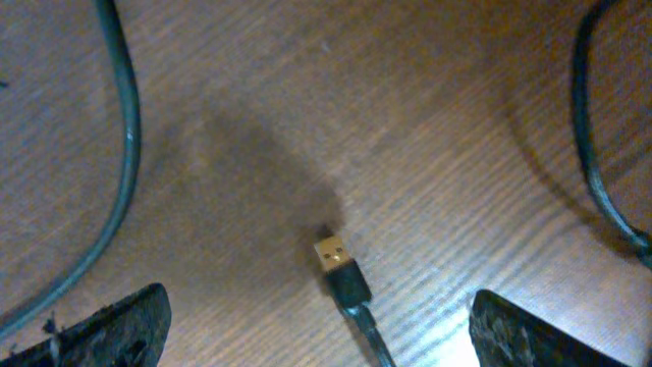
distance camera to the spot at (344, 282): 13.3 centimetres
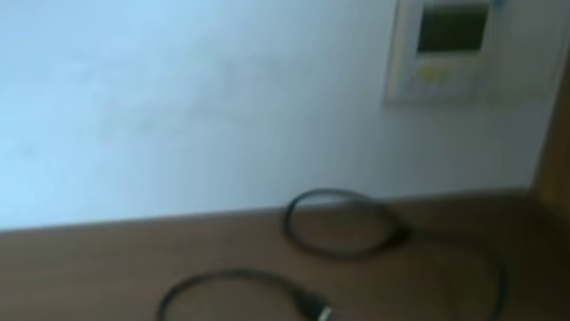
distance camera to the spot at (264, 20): 58.7 centimetres
